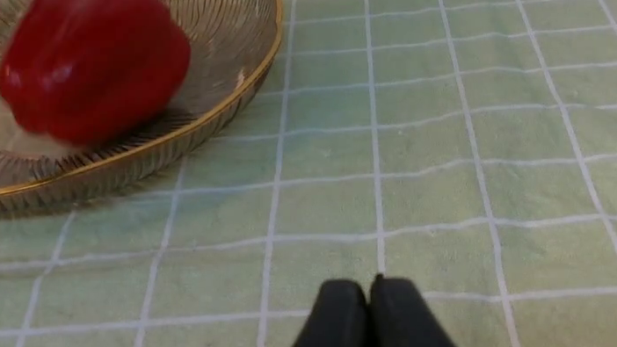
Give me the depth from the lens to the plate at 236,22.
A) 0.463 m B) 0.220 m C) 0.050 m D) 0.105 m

A

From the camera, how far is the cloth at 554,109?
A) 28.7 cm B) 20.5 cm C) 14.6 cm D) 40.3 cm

D

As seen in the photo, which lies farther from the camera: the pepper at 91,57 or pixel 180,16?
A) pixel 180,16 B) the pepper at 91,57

A

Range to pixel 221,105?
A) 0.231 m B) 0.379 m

B

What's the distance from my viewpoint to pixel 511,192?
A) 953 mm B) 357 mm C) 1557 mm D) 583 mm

B

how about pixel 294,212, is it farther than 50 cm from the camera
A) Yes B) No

B

